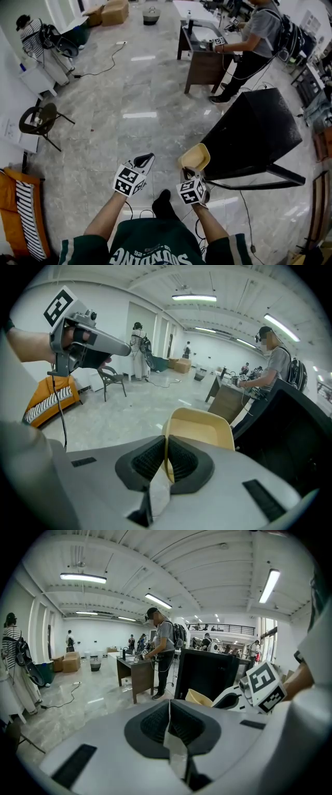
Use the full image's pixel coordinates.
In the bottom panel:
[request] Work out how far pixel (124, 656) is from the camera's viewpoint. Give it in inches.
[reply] 52.3 in
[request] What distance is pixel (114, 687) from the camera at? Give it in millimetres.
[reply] 1661 mm
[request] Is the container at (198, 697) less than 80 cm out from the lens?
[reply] Yes
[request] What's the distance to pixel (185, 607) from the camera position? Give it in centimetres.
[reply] 313.4 cm
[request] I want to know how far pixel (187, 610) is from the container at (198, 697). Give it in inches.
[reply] 165.9 in
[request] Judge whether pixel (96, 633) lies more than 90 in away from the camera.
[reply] Yes
